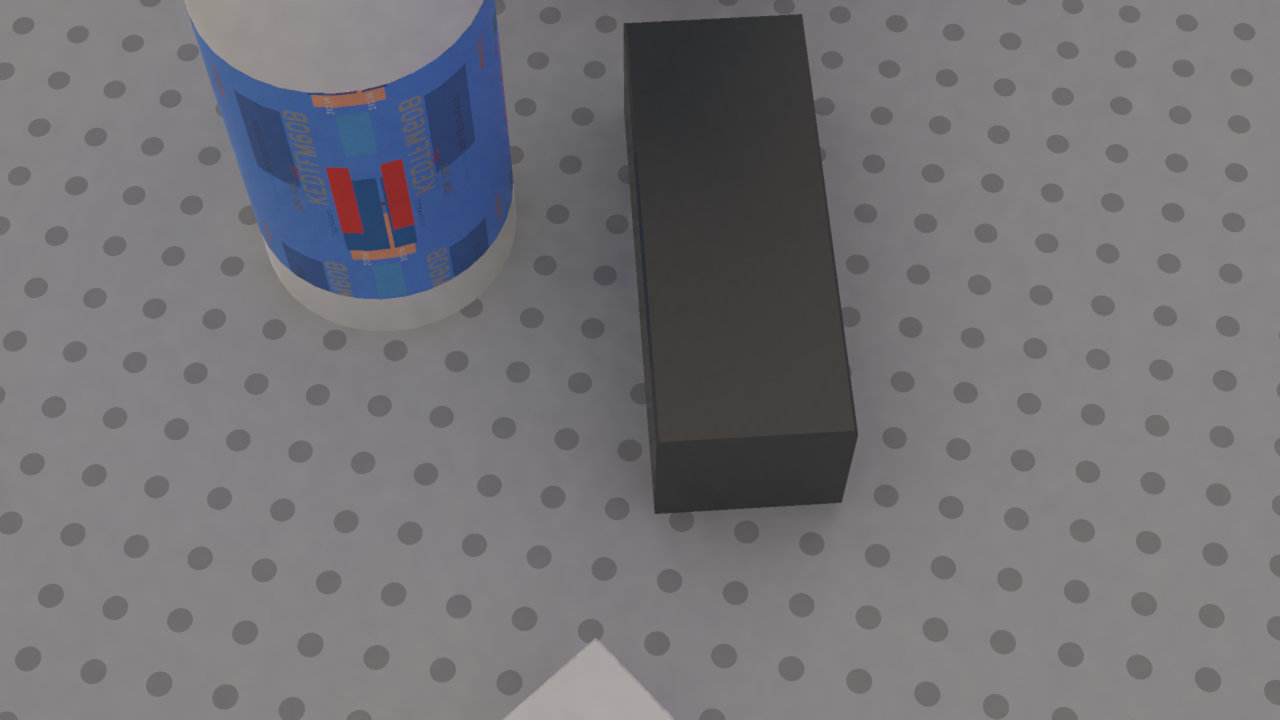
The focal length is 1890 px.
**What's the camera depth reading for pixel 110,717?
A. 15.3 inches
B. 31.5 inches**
A

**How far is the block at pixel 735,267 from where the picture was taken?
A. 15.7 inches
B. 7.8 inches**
A

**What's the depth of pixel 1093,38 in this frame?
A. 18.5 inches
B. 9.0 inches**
A

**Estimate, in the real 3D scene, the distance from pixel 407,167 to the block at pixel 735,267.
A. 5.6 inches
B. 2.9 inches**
B

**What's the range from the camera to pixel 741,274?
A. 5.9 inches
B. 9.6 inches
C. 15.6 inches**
C

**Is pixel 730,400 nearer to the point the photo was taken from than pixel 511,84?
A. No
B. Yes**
B

